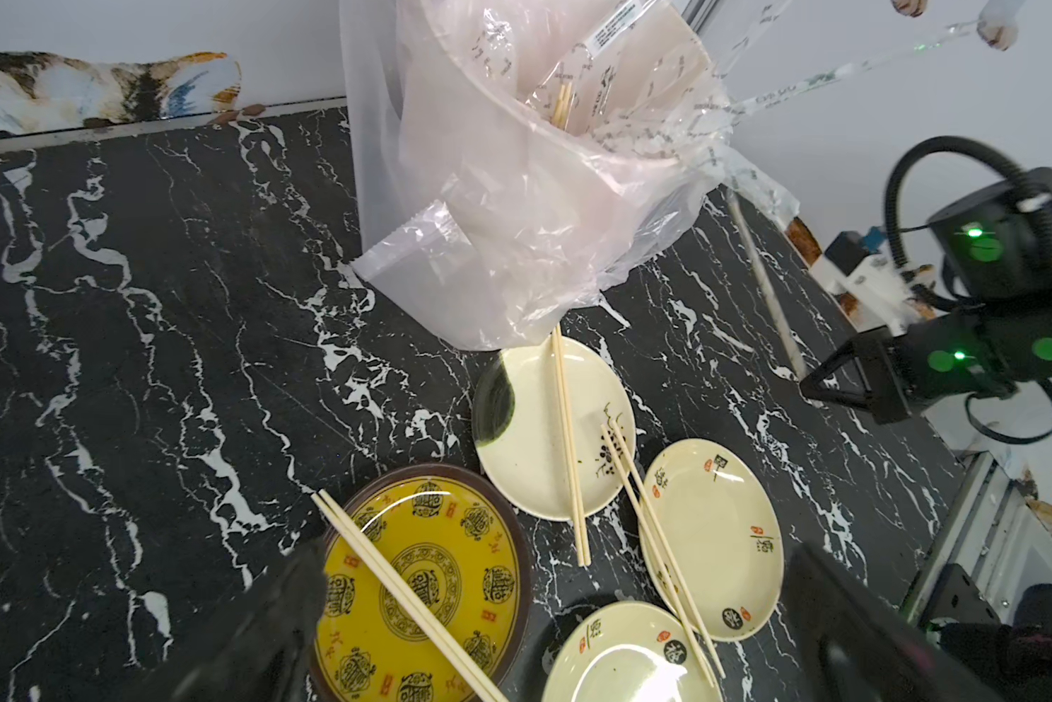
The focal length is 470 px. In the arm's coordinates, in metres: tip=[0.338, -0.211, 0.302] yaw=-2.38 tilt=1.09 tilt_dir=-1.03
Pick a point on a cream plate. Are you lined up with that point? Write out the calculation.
Cream plate: at (709, 500)
Where the gripper would land, going straight down: (395, 610)
Gap right in the image ≈ 0.266 m
Gap up in the image ≈ 0.085 m
Image right, in the arm's axes = (cos(yaw), sin(yaw)) = (cos(-2.38), sin(-2.38)) = (-0.724, -0.690)
Image up, in the arm's axes = (-sin(yaw), cos(yaw)) = (0.690, -0.724)
Move = gap right · image right + gap up · image up = 0.266 · (-0.724, -0.690) + 0.085 · (0.690, -0.724) = (-0.134, -0.245) m
Goal = tip + move = (0.338, -0.211) + (-0.134, -0.245) = (0.204, -0.456) m
Distance to move = √((-0.134)² + (-0.245)²) = 0.279 m
Lined up (within 0.02 m)? 0.279 ≥ 0.02, so no
